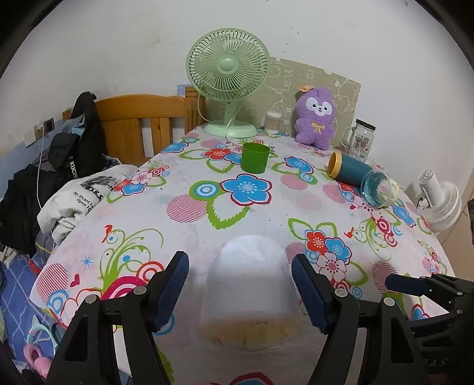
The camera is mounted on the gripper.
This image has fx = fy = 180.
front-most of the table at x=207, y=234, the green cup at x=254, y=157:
the table
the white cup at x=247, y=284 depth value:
0.100 meters
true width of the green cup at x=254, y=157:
0.049 meters
